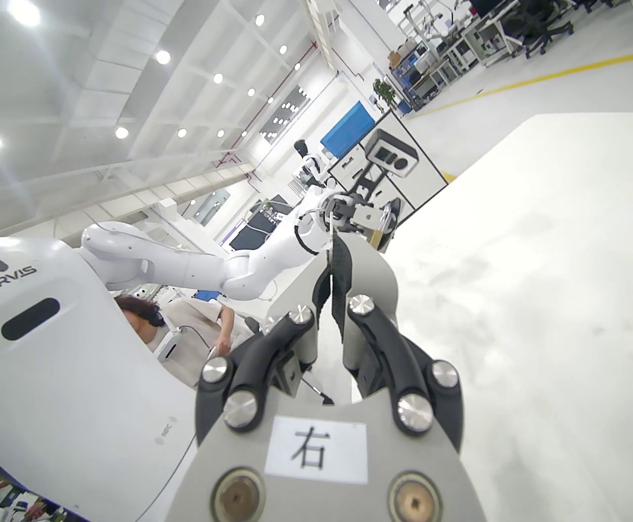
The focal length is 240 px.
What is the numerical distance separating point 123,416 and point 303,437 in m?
0.42

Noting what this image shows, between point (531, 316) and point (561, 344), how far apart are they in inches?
1.68

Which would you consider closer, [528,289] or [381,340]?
[381,340]

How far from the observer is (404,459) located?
58mm

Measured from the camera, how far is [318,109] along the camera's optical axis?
640.9 centimetres

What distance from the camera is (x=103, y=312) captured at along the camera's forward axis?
351 millimetres

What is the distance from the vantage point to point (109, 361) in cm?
32.6

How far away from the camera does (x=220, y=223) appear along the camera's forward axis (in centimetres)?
687.5

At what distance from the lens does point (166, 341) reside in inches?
41.36

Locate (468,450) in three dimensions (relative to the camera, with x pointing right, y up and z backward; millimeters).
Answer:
(145, -200, -221)

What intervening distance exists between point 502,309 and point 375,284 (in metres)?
0.28

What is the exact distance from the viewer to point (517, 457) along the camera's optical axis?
0.19 m

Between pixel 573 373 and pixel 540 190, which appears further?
pixel 540 190

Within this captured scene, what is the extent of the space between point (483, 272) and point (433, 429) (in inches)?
13.67

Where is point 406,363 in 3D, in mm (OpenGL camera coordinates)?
(28, -37, -76)

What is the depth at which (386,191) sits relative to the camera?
211.2 cm

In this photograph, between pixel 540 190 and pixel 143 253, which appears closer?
pixel 540 190
